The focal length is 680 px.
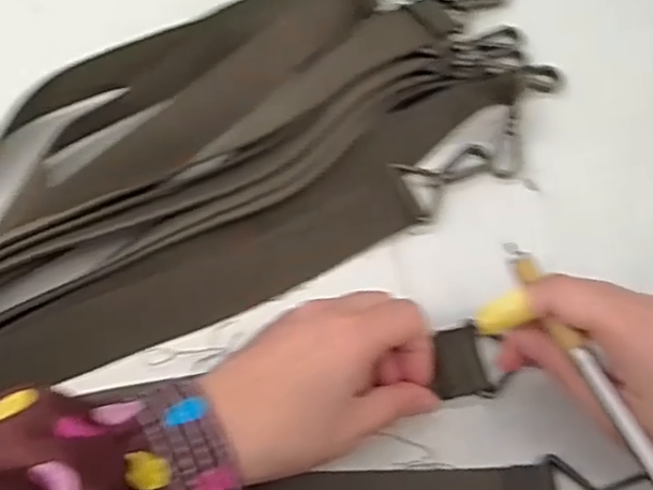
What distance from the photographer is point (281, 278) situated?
426 mm

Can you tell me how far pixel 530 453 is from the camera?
0.337 m

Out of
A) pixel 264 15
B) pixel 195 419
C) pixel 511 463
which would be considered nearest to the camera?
pixel 195 419

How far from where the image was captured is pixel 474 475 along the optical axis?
0.331 metres

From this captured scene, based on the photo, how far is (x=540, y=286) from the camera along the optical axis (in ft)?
0.961

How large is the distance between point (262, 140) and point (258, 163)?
1.4 centimetres

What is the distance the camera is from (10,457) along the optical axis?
9.45 inches

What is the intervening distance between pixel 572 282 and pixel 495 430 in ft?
0.319

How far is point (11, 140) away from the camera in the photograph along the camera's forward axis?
0.425 m

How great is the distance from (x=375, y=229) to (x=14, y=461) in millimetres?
226

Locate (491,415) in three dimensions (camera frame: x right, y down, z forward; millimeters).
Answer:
(86, 86, 348)

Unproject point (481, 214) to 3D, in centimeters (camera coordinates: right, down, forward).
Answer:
(9.2, -1.8, 39.3)

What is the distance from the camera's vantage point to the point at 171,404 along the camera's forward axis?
0.287 metres

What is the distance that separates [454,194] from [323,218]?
80 millimetres

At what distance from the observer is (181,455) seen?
27.2 cm

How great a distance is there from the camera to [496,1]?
479 mm

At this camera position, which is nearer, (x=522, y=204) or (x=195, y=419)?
(x=195, y=419)

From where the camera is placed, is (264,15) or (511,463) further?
(264,15)

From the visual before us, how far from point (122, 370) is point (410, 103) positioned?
21.6cm

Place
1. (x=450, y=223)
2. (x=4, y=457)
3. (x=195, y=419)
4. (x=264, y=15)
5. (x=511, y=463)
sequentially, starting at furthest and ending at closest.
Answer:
(x=264, y=15) > (x=450, y=223) > (x=511, y=463) > (x=195, y=419) > (x=4, y=457)

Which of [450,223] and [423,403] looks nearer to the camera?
[423,403]

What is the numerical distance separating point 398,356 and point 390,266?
6.2cm

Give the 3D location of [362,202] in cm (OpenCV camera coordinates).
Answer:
(2.4, -2.7, 40.8)
